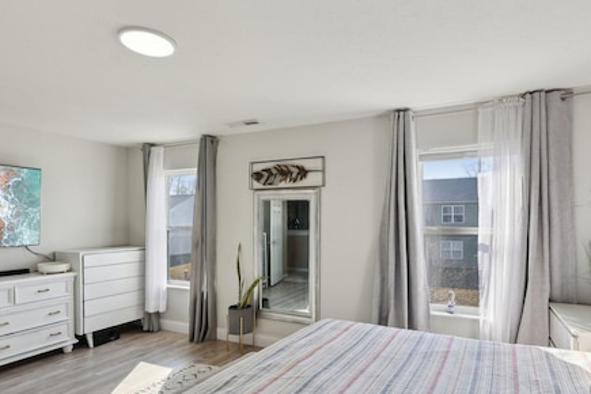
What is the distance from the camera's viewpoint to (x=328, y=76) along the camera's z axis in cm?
256

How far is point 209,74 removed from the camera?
2579mm

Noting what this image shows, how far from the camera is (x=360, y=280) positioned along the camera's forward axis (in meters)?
3.43

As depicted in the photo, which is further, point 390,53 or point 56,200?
point 56,200

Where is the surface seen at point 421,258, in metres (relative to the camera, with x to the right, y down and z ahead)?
(1.15, 0.56, 3.07)

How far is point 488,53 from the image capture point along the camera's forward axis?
6.97 feet

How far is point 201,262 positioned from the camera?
167 inches

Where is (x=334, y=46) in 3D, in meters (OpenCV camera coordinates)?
(0.24, -0.86, 2.13)

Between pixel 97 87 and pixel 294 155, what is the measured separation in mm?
1816

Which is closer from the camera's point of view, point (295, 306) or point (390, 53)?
point (390, 53)

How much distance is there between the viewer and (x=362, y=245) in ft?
11.3

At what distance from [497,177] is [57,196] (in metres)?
4.67

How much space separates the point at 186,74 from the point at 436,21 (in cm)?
164

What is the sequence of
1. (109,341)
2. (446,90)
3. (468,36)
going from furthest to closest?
(109,341), (446,90), (468,36)

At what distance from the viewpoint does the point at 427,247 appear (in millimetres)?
3243

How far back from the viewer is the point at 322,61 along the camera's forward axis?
7.64ft

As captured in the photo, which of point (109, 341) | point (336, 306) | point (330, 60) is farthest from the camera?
point (109, 341)

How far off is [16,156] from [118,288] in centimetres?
174

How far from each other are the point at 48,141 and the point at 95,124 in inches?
32.1

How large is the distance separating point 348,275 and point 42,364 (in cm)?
309

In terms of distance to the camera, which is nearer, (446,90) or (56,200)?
(446,90)

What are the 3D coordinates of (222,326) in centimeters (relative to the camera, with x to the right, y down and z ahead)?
(-85, 157, 424)

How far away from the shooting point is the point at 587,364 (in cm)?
144
